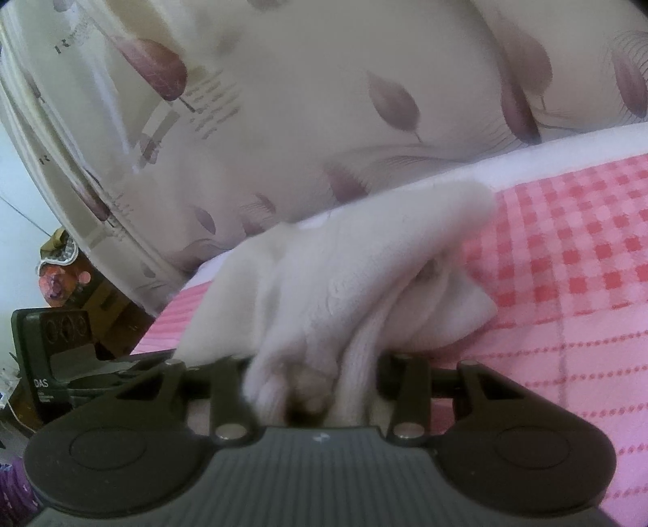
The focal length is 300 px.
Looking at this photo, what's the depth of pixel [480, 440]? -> approximately 5.0cm
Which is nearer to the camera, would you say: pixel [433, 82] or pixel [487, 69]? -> pixel [487, 69]
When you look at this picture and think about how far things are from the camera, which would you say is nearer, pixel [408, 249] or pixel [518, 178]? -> pixel [408, 249]
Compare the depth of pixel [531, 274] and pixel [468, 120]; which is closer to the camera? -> pixel [531, 274]
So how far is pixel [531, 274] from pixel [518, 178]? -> approximately 12.8cm
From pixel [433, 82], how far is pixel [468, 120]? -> approximately 5.9cm
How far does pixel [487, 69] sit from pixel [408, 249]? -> approximately 28.1cm
